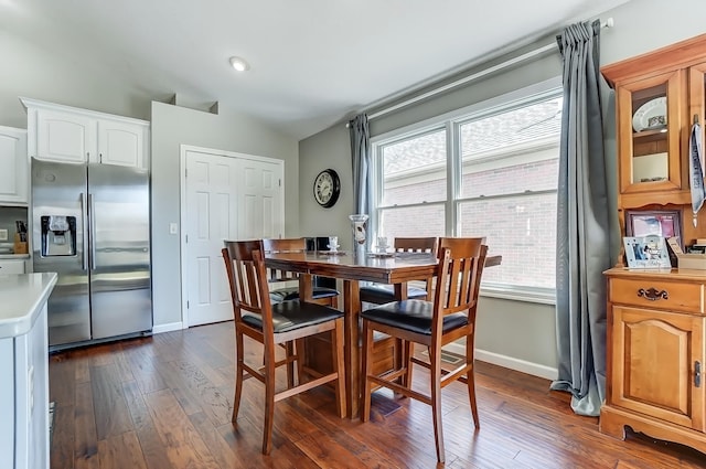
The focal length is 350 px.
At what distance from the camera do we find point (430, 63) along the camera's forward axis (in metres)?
2.86

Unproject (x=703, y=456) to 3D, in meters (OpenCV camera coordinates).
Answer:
(1.61, 1.02, 1.59)

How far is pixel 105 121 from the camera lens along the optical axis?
341cm

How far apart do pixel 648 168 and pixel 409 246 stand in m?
1.47

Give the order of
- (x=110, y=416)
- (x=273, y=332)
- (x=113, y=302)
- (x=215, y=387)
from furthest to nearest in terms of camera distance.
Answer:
1. (x=113, y=302)
2. (x=215, y=387)
3. (x=110, y=416)
4. (x=273, y=332)

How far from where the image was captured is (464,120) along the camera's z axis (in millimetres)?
2959

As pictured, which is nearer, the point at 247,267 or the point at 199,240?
the point at 247,267

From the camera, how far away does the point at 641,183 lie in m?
1.84

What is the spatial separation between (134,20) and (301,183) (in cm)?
246

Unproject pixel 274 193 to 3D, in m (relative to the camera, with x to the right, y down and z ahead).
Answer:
(-1.05, -0.54, 4.62)

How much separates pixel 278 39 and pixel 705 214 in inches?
123

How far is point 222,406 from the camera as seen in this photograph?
2.08 metres

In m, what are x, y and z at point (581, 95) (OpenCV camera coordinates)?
(1.40, -0.85, 2.12)

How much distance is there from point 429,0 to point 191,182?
3.02 m

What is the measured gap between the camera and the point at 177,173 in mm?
3822

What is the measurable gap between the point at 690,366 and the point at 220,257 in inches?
160

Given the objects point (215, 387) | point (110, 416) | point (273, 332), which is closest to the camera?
point (273, 332)

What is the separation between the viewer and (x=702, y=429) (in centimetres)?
152

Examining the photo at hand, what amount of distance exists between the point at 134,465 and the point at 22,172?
3.14 metres

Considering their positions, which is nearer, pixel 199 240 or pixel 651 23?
pixel 651 23

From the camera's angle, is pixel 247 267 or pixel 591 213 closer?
pixel 247 267

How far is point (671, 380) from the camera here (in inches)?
63.0

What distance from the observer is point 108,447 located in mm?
1695
